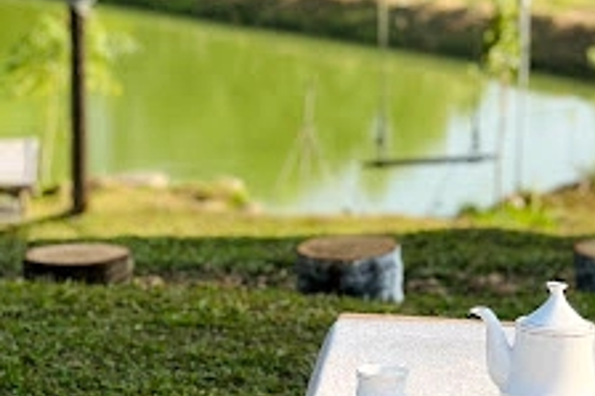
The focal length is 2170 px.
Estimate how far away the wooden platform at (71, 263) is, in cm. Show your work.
Edges: (23, 263), (133, 263)
Actual size ≈ 36.2 cm
Size in pixels = 133 − 23 = 110 px
Distance from the camera = focal length × actual size ÷ size in pixels = 2170 × 36.2 ÷ 110 = 714.1 cm
